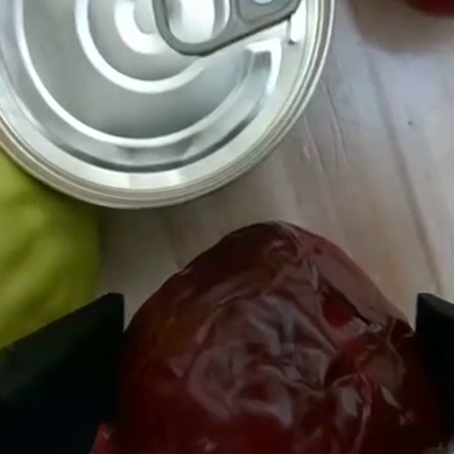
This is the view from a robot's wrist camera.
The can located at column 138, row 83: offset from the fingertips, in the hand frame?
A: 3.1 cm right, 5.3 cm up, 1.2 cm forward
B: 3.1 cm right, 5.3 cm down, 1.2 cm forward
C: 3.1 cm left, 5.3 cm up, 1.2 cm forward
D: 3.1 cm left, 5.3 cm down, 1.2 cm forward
C: 3.1 cm left, 5.3 cm up, 1.2 cm forward
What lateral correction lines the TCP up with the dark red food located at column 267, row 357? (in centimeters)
0.4 cm left
